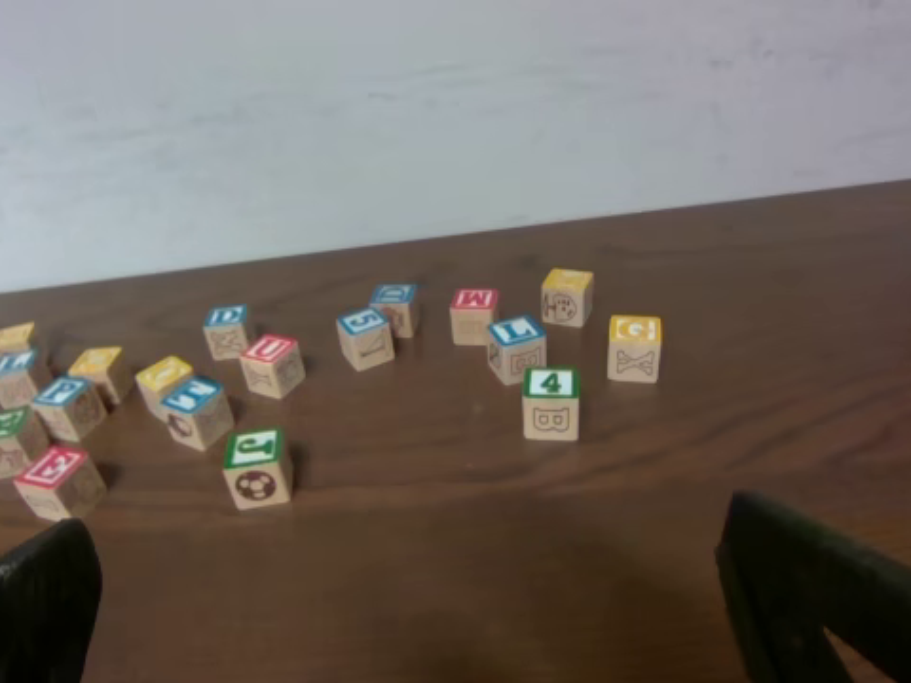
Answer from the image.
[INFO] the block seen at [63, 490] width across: 0.04 m
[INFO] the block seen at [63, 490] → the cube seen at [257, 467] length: 0.11 m
